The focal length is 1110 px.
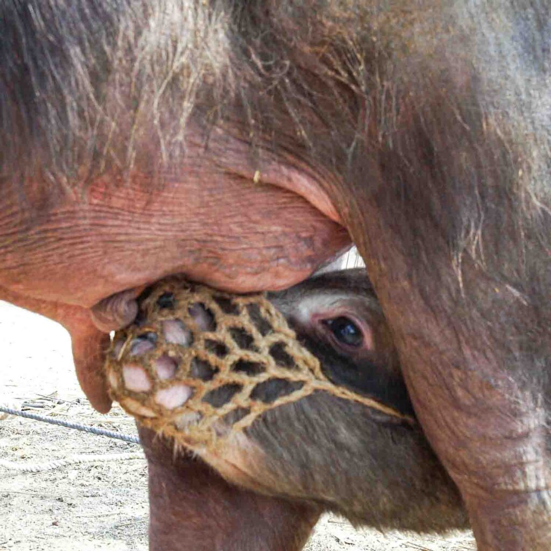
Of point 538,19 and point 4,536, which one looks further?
point 4,536

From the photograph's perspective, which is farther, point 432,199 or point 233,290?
point 233,290

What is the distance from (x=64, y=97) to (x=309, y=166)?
376 mm

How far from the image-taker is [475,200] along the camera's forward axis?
1.55m

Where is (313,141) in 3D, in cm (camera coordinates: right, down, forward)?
(6, -20, 166)

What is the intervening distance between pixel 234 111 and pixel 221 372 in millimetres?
488

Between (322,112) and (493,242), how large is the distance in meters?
0.31

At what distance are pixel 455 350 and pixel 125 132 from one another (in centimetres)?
58

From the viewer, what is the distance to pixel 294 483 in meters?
2.03

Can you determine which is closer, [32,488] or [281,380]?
[281,380]

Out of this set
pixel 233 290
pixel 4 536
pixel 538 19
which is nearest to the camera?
pixel 538 19

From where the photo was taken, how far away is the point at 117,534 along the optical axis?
321 centimetres

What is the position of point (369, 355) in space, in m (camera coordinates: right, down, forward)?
(0.18, 0.15, 2.08)

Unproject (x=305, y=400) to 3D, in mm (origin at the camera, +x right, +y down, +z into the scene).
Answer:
(54, 225, 2016)

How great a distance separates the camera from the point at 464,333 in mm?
1601

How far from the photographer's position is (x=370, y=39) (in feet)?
5.15

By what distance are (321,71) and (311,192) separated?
0.64 ft

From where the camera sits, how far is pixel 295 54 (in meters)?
1.62

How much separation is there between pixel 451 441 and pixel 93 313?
0.65 metres

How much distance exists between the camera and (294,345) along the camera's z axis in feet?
6.54

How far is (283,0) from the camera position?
160cm

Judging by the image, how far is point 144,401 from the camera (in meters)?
1.92

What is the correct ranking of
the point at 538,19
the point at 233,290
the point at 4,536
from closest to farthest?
the point at 538,19
the point at 233,290
the point at 4,536
